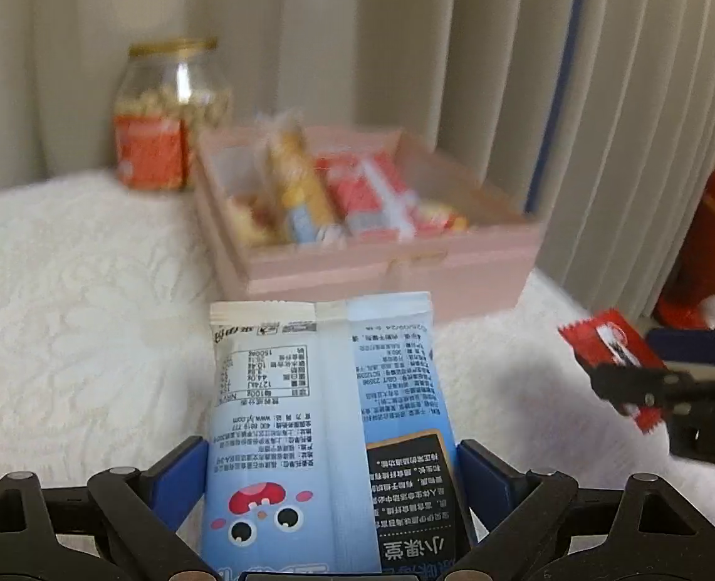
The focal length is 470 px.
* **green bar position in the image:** No green bar in view.
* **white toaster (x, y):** Not in this picture.
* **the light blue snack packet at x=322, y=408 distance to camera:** 5 inches.
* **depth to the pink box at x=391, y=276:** 10 inches.
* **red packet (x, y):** x=610, y=339
